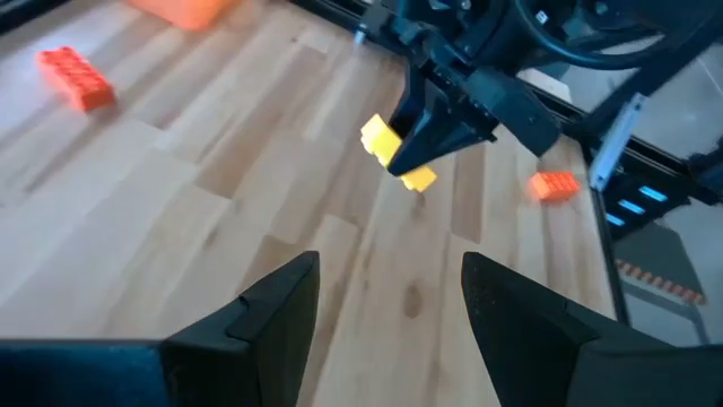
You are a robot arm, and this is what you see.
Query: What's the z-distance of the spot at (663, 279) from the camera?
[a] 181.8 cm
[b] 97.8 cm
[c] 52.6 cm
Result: a
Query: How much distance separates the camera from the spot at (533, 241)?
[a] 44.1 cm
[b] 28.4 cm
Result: a
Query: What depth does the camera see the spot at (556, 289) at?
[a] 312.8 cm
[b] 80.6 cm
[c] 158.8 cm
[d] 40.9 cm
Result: d
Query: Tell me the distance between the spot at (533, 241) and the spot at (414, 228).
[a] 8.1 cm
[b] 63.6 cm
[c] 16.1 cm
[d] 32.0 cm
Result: c
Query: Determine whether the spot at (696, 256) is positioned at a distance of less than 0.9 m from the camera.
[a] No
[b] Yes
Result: a
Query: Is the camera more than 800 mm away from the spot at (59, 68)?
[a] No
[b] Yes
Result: a
